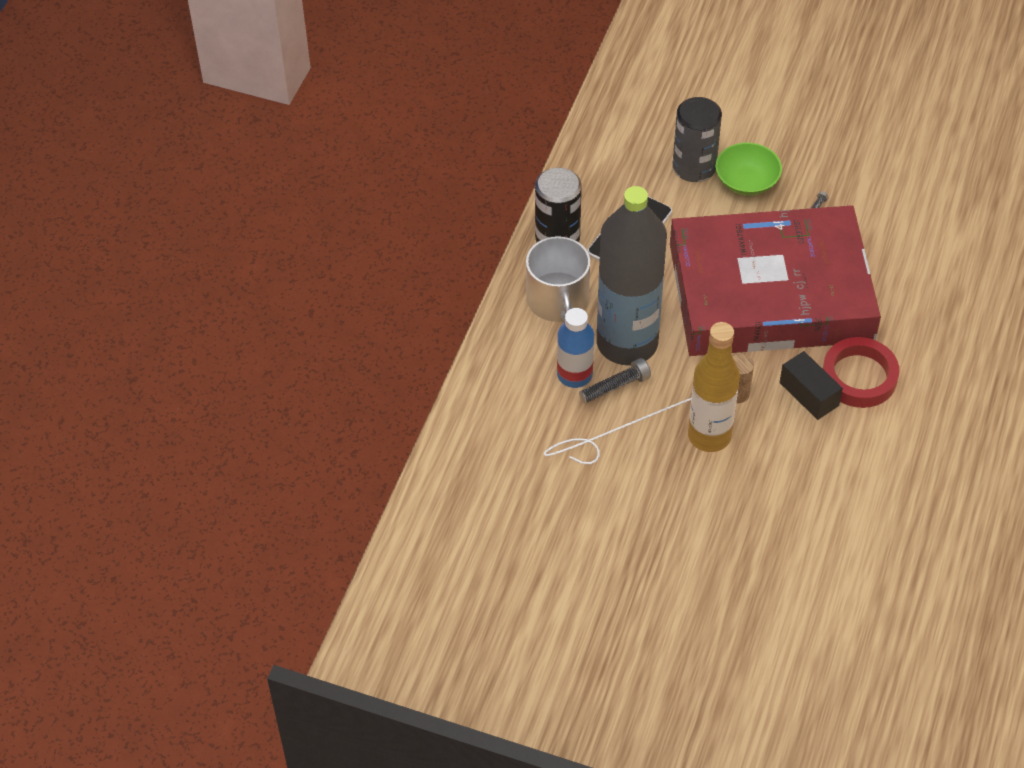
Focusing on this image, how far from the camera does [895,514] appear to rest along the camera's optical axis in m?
2.72

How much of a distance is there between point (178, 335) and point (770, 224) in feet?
4.96

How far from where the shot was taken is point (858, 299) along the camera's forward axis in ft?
9.36

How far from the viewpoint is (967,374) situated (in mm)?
2849

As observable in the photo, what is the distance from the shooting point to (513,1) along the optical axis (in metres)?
4.58

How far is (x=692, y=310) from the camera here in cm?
284.5

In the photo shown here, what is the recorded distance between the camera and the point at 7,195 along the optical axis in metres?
4.25

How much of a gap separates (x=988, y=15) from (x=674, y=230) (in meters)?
0.73

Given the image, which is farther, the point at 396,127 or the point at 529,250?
the point at 396,127

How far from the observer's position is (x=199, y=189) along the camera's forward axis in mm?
4256

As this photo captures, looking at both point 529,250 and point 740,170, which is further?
point 740,170

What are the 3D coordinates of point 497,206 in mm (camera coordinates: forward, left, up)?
(4221, 30, 367)

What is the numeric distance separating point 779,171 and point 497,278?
0.46m

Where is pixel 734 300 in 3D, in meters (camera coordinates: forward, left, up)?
(2.855, -0.311, 0.117)

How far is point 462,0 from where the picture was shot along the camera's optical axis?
4579mm

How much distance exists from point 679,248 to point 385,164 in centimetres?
149.5

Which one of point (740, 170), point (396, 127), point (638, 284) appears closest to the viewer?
point (638, 284)

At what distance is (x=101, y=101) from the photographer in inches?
173.51

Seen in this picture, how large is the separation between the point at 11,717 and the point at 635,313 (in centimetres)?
146.0

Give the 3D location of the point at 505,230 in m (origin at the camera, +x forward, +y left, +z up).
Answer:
(4.183, 0.013, 0.314)

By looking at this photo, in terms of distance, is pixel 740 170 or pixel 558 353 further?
pixel 740 170

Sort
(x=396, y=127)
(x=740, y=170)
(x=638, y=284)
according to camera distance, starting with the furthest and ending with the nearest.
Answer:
(x=396, y=127)
(x=740, y=170)
(x=638, y=284)

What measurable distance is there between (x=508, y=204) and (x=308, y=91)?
54.2 cm
